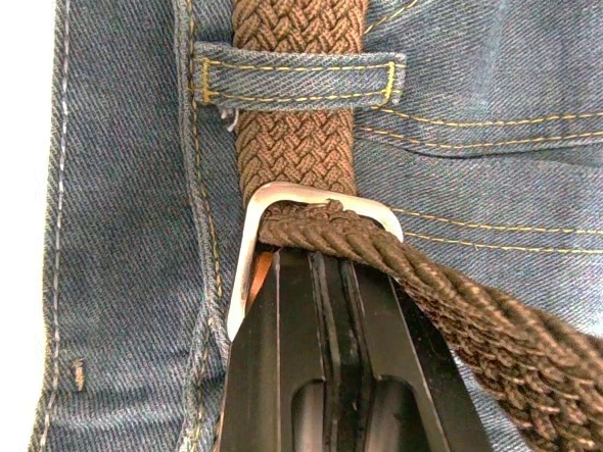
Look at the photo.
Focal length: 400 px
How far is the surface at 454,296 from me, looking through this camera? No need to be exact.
6 centimetres
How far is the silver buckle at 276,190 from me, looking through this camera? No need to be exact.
9 centimetres
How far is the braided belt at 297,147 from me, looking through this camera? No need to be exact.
9 centimetres
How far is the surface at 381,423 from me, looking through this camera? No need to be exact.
6 centimetres
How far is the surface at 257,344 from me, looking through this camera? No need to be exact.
6 centimetres
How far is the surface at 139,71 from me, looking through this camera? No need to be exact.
9 centimetres
